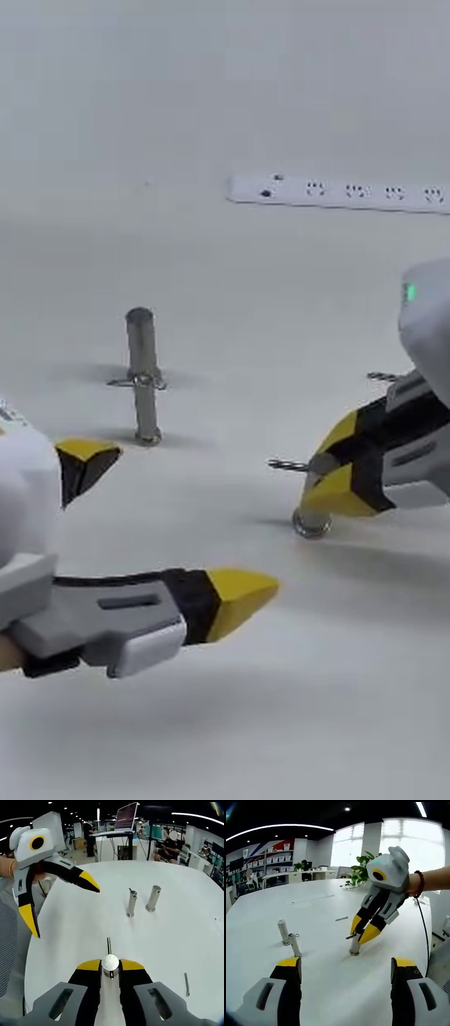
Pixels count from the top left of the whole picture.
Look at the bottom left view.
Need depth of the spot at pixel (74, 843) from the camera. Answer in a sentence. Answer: In this image, the depth of the spot at pixel (74, 843) is roughly 364.2 cm.
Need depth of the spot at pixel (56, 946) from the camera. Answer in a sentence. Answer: In this image, the depth of the spot at pixel (56, 946) is roughly 17.2 cm.
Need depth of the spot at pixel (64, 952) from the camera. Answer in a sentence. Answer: In this image, the depth of the spot at pixel (64, 952) is roughly 16.4 cm.
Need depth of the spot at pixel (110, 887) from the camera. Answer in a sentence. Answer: In this image, the depth of the spot at pixel (110, 887) is roughly 30.5 cm.
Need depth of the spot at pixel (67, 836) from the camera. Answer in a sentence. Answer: In this image, the depth of the spot at pixel (67, 836) is roughly 312.6 cm.
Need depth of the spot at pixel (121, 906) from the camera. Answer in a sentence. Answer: In this image, the depth of the spot at pixel (121, 906) is roughly 24.6 cm.
